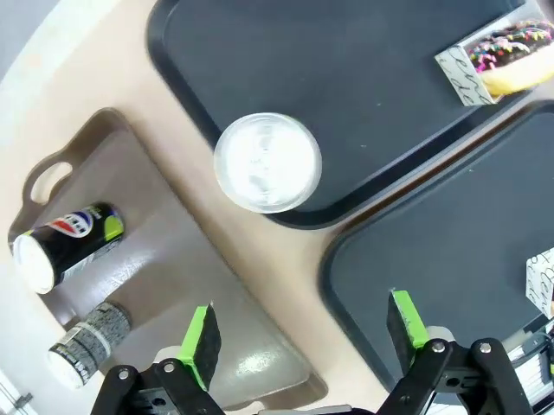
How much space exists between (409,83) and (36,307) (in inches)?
22.57

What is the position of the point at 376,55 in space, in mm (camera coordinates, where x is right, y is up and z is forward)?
(79, 142, 231)

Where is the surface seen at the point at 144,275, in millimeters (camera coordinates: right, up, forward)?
(-154, -58, 320)

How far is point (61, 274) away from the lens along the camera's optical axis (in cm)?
20.6

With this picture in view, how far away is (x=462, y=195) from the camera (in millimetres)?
261

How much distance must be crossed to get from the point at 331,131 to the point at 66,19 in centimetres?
32.4

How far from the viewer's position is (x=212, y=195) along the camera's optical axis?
286 millimetres

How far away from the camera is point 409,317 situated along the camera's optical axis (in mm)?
110

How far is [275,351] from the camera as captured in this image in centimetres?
33.6

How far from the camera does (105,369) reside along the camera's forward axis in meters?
0.375

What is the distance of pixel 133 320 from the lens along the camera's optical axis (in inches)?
13.52

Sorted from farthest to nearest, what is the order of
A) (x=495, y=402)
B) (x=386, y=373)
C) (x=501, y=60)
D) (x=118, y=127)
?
(x=386, y=373), (x=118, y=127), (x=501, y=60), (x=495, y=402)

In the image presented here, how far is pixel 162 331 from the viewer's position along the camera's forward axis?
34.4cm

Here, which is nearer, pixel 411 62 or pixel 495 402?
pixel 495 402

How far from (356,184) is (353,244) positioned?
5.7 cm

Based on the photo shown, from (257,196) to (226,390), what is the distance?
1.037ft

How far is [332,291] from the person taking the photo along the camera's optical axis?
304mm

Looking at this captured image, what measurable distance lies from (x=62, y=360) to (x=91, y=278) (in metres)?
0.123

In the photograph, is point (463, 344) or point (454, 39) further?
point (463, 344)

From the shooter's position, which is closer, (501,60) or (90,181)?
(501,60)

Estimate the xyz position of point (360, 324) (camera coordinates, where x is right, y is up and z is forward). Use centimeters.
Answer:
(8.2, -10.8, 31.5)

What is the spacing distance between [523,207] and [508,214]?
2.1cm

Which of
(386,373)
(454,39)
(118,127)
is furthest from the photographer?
(386,373)
